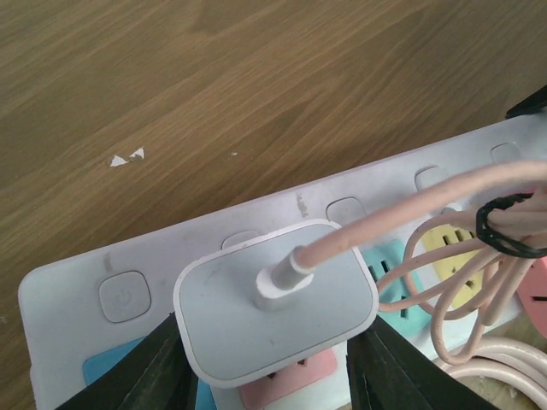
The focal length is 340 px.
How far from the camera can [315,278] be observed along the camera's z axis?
72 mm

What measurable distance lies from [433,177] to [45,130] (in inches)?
6.77

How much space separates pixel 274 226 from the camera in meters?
0.122

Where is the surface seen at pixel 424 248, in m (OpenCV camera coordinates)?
(0.059, 0.015, 0.129)

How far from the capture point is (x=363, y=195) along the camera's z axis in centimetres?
13.2

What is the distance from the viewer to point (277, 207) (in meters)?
0.125

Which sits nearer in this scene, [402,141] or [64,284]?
[64,284]

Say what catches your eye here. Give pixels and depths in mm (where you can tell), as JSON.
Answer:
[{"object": "white plug", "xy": [273, 307], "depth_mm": 69}, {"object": "pink cable", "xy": [410, 205]}, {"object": "white socket strip", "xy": [68, 290], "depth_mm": 106}]

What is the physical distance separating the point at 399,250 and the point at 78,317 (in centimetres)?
11.2

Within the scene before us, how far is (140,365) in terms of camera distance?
6.2 cm

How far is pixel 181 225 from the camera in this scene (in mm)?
117

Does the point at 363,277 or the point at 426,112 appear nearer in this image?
the point at 363,277

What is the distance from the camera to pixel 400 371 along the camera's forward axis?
6.2 centimetres

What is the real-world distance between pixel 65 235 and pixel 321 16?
17.7 centimetres

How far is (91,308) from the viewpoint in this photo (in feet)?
0.346

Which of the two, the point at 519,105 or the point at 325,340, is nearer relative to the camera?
the point at 325,340

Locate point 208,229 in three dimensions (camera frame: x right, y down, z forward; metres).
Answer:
(-0.022, 0.007, 0.118)

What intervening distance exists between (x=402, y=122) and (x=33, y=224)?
184 millimetres
